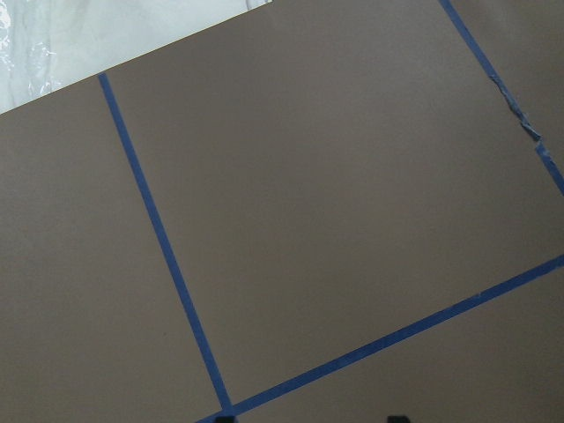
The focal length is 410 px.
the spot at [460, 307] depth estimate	40.4 centimeters.
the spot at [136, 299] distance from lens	41.9 centimeters.
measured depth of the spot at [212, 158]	45.1 centimeters.
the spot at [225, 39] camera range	48.4 centimeters.
